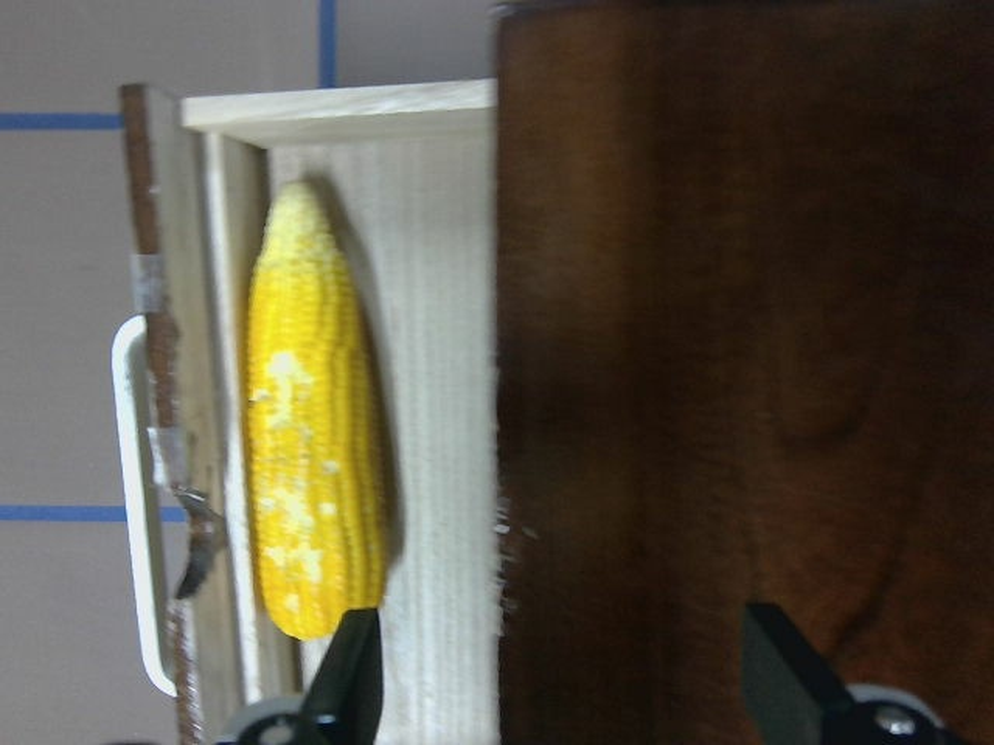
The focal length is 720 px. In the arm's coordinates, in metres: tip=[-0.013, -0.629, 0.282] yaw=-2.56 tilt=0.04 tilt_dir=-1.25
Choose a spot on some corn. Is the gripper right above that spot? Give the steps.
Corn: pixel (316, 477)
Where the gripper would land: (538, 533)
Error right in the image ≈ -0.082 m
Error up in the image ≈ 0.011 m
Image right, in the arm's axes = (cos(yaw), sin(yaw)) = (cos(-2.56), sin(-2.56)) = (-0.836, -0.549)
Image up, in the arm's axes = (-sin(yaw), cos(yaw)) = (0.549, -0.836)
Move = error right · image right + error up · image up = -0.082 · (-0.836, -0.549) + 0.011 · (0.549, -0.836) = (0.075, 0.036) m
Target = tip + move = (-0.013, -0.629) + (0.075, 0.036) = (0.062, -0.593) m
Distance to move = √(0.075² + 0.036²) = 0.083 m
Lined up (within 0.02 m)? 0.083 ≥ 0.02, so no
